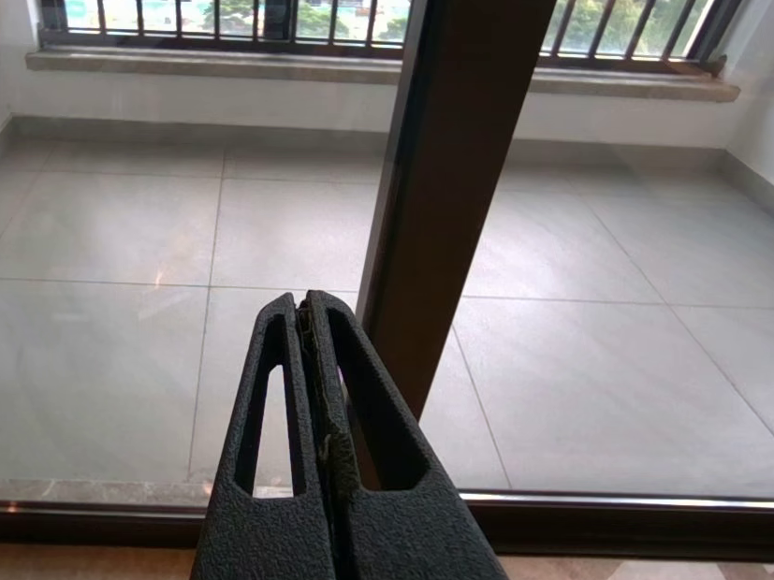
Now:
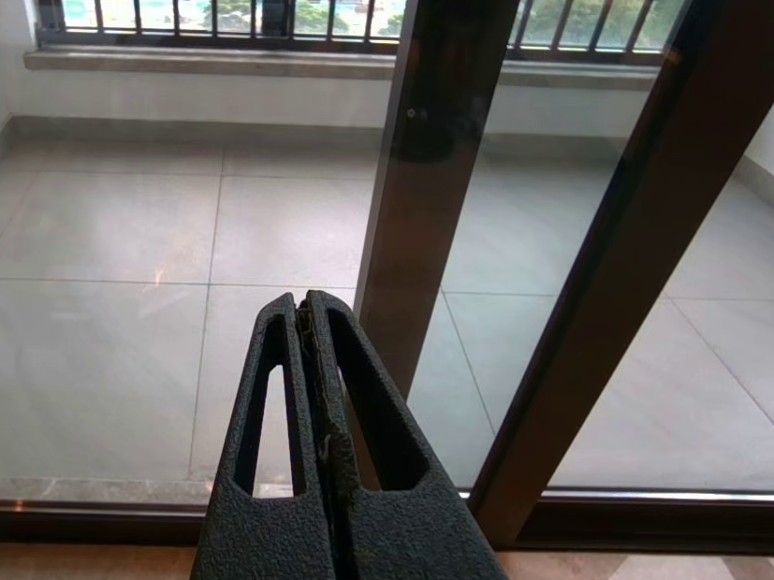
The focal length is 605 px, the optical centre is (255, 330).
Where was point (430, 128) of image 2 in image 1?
[431, 132]
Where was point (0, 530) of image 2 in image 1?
out of view
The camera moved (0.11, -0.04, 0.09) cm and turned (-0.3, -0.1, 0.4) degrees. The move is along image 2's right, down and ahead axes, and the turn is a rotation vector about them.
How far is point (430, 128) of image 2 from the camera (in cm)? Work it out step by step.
Match in image 1: (431, 132)
Lens distortion: small
With the camera's turn undone = (431, 132) rotated by (0.3, 0.1, -0.4) degrees = (431, 127)
Disparity in x = 431 − 430 = 1 px, too small to triangulate
Estimated depth ≈ 50.6 cm
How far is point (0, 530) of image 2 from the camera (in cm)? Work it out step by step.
Match in image 1: out of view, so can't triangulate
Estimated depth ≈ 110.5 cm
